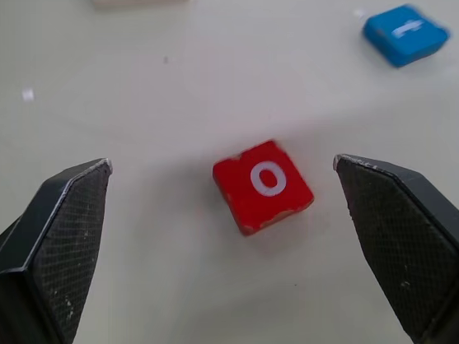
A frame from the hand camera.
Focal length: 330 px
Sweeping sideways from the photo's centre, which direction gets you to the edge without ever passing the blue block located at <404, 35>, right or left?
A. right B. left
-> B
With the camera turning rightward, would whatever is at the centre of the current view leave the shot later or earlier than the blue block located at <404, 35>?
A. later B. earlier
-> B
